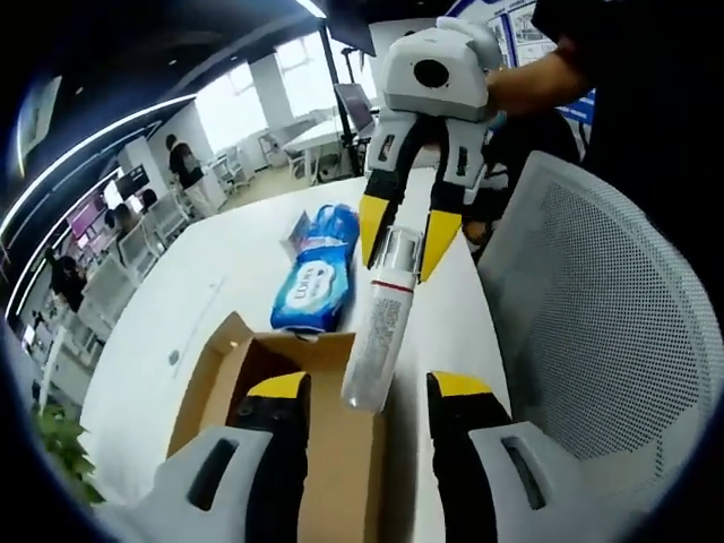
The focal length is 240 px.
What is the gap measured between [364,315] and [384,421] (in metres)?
0.14

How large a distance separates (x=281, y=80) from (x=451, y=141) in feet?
17.11

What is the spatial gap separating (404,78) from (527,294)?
273mm

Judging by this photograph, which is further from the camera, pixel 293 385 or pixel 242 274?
pixel 242 274

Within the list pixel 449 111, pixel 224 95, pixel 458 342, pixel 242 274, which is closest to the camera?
pixel 449 111

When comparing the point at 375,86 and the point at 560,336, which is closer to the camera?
the point at 560,336

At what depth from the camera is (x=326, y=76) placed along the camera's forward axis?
11.191ft

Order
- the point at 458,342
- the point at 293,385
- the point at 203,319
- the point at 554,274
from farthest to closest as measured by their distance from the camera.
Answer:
the point at 203,319
the point at 458,342
the point at 554,274
the point at 293,385

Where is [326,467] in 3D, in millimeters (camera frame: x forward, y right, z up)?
(199, -50, -224)

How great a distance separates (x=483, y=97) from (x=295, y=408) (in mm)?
204

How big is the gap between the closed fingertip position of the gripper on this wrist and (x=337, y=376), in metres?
0.19

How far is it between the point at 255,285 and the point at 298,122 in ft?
15.24

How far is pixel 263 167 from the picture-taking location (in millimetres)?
4507

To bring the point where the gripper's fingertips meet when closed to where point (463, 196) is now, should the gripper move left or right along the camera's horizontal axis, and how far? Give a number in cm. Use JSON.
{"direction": "right", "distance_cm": 6.3}

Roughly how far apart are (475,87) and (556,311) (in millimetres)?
230

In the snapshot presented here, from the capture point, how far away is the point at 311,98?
145.83 inches

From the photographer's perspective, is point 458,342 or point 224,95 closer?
point 458,342

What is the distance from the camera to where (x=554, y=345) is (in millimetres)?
192

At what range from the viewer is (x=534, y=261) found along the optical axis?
0.817ft

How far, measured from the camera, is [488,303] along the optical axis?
0.35 m

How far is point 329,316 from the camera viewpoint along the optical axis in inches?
13.13

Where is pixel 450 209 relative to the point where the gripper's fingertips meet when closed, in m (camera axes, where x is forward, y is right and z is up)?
(0.020, 0.054, 0.089)

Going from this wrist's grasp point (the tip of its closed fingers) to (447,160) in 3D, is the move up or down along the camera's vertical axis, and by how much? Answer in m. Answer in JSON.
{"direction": "up", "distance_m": 0.127}

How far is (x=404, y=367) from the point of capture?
0.935 ft

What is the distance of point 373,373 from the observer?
5.11 inches

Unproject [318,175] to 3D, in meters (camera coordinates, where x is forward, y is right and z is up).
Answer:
(2.316, -0.545, 0.979)

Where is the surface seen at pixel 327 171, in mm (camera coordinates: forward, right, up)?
(2338, -455, 1036)
